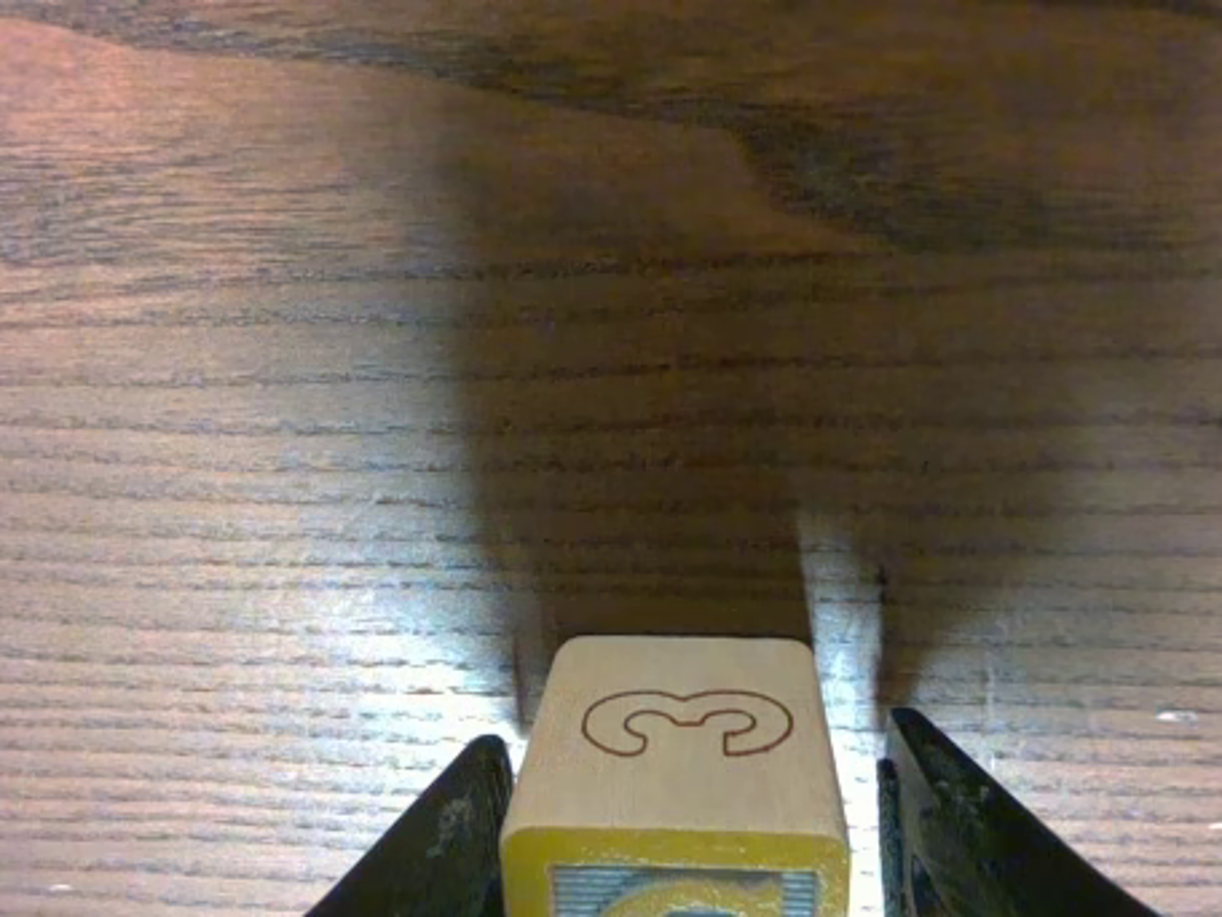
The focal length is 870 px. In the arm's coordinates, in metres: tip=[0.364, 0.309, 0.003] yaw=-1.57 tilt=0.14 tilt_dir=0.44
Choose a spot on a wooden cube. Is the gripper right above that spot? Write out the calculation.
Wooden cube: pixel (671, 778)
Spot straight below the gripper: (672, 797)
Gap right in the image ≈ 0.001 m
Gap up in the image ≈ 0.012 m
Image right, in the arm's axes = (cos(yaw), sin(yaw)) = (cos(-1.57), sin(-1.57)) = (0.001, -1.000)
Image up, in the arm's axes = (-sin(yaw), cos(yaw)) = (1.000, 0.001)
Move = gap right * image right + gap up * image up = 0.001 * (0.001, -1.000) + 0.012 * (1.000, 0.001) = (0.012, -0.001) m
Target = tip + move = (0.364, 0.309) + (0.012, -0.001) = (0.376, 0.308) m
Distance to move = sqrt(0.012^2 + (-0.001)^2) = 0.012 m
Lined up (within 0.02 m)? 0.012 < 0.02, so yes
